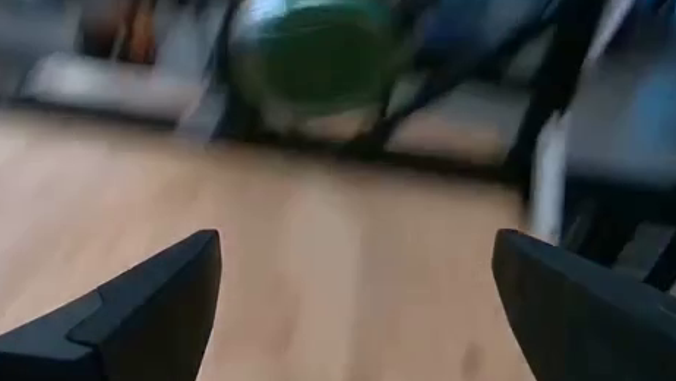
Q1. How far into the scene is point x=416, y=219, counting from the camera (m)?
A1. 0.535

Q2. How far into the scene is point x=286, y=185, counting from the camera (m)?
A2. 0.556

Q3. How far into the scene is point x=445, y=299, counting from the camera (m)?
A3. 0.441

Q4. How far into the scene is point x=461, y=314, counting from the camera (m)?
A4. 0.430

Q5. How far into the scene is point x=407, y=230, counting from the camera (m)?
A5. 0.516

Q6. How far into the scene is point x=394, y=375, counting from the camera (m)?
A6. 0.370

